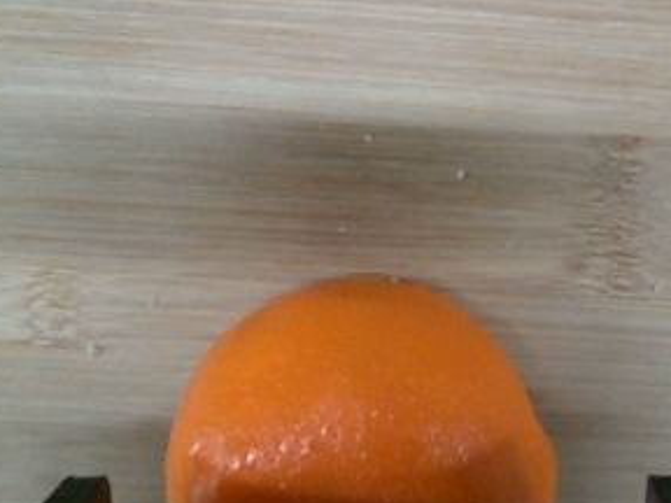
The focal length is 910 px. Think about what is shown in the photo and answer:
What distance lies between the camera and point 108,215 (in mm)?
202

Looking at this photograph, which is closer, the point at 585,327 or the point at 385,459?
the point at 385,459

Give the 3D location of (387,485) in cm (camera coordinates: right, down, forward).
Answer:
(0.9, 4.0, 15.9)

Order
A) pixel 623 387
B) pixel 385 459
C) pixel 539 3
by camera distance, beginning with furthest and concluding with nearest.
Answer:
pixel 623 387
pixel 539 3
pixel 385 459

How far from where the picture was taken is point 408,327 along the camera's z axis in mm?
172

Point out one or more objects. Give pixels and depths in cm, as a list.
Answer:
- board (618, 171): 19.3 cm
- orange (359, 476): 15.9 cm

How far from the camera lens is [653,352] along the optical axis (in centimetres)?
20.4

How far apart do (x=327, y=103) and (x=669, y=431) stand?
11.0 centimetres

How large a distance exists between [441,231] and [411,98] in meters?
0.030

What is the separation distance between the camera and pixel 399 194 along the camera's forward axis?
0.647 ft

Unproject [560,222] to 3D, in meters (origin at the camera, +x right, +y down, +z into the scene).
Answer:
(0.050, -0.006, 0.197)

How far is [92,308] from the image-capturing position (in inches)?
8.21

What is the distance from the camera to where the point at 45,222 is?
0.204 m

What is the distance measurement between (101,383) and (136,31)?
0.079 m

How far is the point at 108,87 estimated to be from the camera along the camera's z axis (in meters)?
0.195

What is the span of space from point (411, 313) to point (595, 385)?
5.8 cm

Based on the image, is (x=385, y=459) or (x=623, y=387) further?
(x=623, y=387)

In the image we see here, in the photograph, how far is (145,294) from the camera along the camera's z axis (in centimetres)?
20.7
